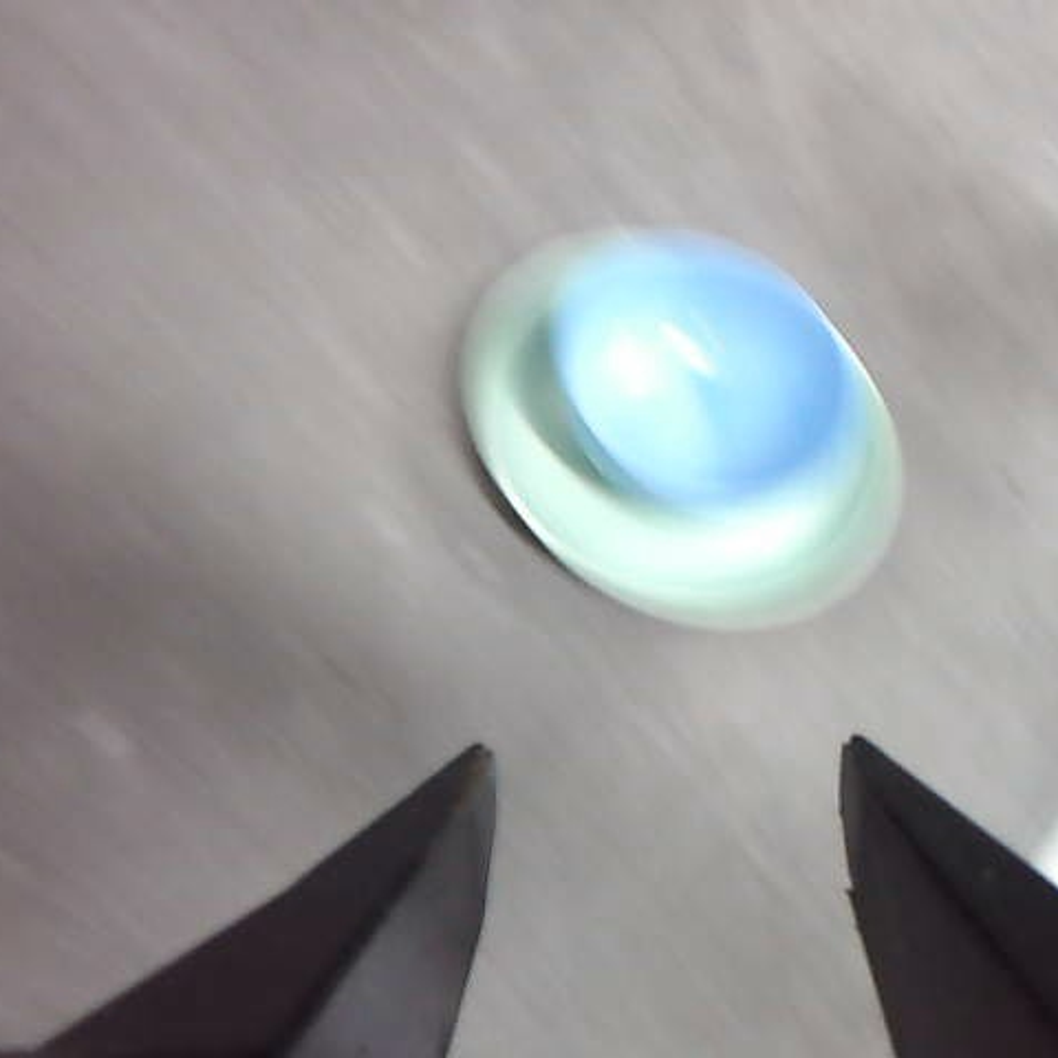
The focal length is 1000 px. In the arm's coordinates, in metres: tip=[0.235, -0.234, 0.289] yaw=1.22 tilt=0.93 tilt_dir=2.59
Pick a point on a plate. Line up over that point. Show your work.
Plate: at (699, 554)
Where the gripper would land: (470, 1011)
Offset right in the image ≈ 0.083 m
Offset up in the image ≈ 0.188 m
Image right, in the arm's axes = (cos(yaw), sin(yaw)) = (cos(1.22), sin(1.22)) = (0.344, 0.939)
Image up, in the arm's axes = (-sin(yaw), cos(yaw)) = (-0.939, 0.344)
Move = offset right * image right + offset up * image up = 0.083 * (0.344, 0.939) + 0.188 * (-0.939, 0.344) = (-0.148, 0.143) m
New position = tip + move = (0.235, -0.234) + (-0.148, 0.143) = (0.087, -0.091) m
Distance to move = sqrt((-0.148)^2 + 0.143^2) = 0.206 m
Lined up before the move (within 0.02 m)? 0.206 >= 0.02, so no
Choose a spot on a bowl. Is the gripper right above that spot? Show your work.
Bowl: at (699, 382)
Where the gripper would land: (470, 1011)
Offset right in the image ≈ 0.082 m
Offset up in the image ≈ 0.280 m
Image right, in the arm's axes = (cos(yaw), sin(yaw)) = (cos(1.22), sin(1.22)) = (0.344, 0.939)
Image up, in the arm's axes = (-sin(yaw), cos(yaw)) = (-0.939, 0.344)
Move = offset right * image right + offset up * image up = 0.082 * (0.344, 0.939) + 0.280 * (-0.939, 0.344) = (-0.235, 0.173) m
New position = tip + move = (0.235, -0.234) + (-0.235, 0.173) = (0.000, -0.061) m
Distance to move = sqrt((-0.235)^2 + 0.173^2) = 0.292 m
Lined up (within 0.02 m)? 0.292 >= 0.02, so no
